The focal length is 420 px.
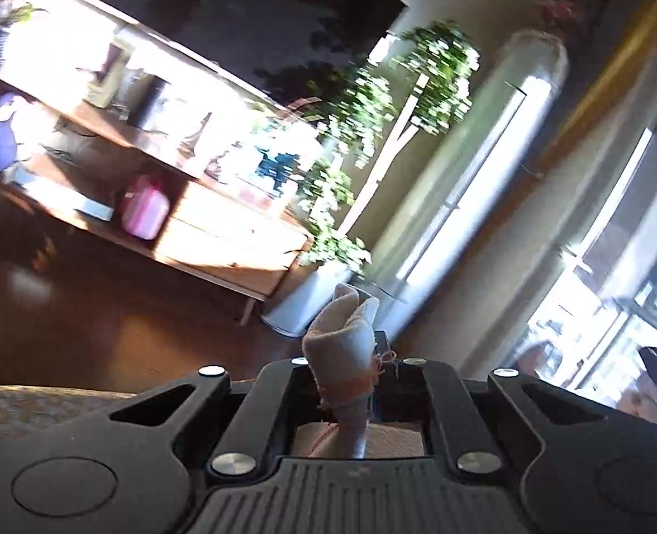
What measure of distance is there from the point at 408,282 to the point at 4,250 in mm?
1588

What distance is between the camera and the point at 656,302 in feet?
5.930

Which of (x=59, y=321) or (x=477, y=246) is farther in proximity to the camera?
(x=477, y=246)

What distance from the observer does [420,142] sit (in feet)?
5.743

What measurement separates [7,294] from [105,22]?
1.018 m

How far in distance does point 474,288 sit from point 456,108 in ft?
2.678

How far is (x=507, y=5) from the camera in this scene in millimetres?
1693

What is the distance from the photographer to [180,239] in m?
1.417

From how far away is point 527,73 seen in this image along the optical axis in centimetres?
153.9

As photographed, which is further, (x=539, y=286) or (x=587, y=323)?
(x=587, y=323)

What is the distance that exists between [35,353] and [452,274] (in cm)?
172.8

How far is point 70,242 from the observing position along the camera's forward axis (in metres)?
1.403

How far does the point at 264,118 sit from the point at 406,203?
722 millimetres

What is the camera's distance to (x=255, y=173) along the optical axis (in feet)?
5.621

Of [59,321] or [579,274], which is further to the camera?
[579,274]

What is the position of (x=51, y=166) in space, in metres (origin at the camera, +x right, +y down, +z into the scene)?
(-1.045, -0.354, 1.298)

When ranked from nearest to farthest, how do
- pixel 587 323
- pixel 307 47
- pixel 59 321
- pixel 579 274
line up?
pixel 59 321
pixel 307 47
pixel 579 274
pixel 587 323

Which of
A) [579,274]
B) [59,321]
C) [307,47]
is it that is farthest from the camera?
[579,274]

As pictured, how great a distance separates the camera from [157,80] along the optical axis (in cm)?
134.9

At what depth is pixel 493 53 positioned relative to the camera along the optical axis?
1781 mm

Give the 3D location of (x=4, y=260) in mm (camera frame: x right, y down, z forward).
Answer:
(-1057, 0, 1068)

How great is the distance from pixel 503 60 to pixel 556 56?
253mm

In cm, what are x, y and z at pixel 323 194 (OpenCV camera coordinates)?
(-2.2, -28.8, 167.4)
